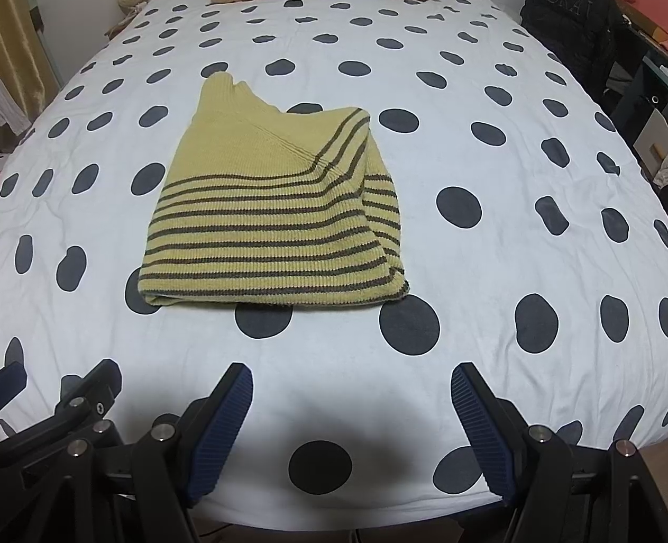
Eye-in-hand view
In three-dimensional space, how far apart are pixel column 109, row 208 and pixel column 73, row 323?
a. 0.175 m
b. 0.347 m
a
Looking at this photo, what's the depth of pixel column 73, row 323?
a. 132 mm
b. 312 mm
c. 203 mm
b
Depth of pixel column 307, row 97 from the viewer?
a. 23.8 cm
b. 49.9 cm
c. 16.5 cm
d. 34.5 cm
b
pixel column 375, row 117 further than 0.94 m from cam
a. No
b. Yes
a
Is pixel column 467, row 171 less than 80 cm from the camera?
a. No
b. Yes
b
